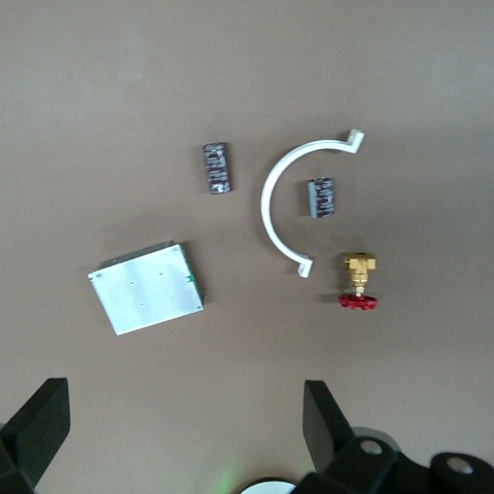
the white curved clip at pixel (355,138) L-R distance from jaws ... Right by 18.6 centimeters.
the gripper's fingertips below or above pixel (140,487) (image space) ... Above.
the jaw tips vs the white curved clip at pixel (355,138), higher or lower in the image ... Lower.
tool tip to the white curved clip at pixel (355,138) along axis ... 33.8 centimeters.
